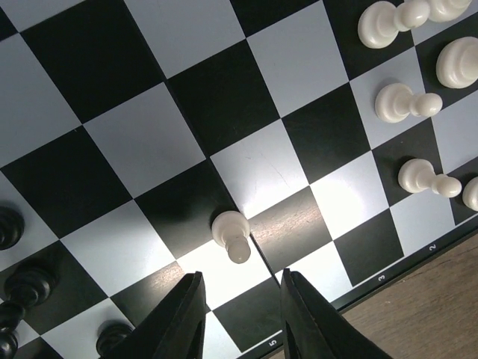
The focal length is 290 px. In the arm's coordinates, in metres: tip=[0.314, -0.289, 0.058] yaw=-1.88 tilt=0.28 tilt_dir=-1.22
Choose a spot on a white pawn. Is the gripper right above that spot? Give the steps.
White pawn: at (231, 233)
Where the gripper would land: (236, 269)
Gap right in the picture ≈ 0.000 m
Gap up in the picture ≈ 0.009 m
Picture right, in the arm's axes = (cos(yaw), sin(yaw)) = (cos(-1.88), sin(-1.88)) = (-0.304, -0.953)
Picture up, in the arm's axes = (-sin(yaw), cos(yaw)) = (0.953, -0.304)
Move = gap right × picture right + gap up × picture up = 0.000 × (-0.304, -0.953) + 0.009 × (0.953, -0.304) = (0.009, -0.003) m
Target = tip + move = (0.314, -0.289) + (0.009, -0.003) = (0.323, -0.292) m
Length of the move = √(0.009² + (-0.003)²) = 0.009 m
Lined up (within 0.02 m)? 0.009 < 0.02, so yes
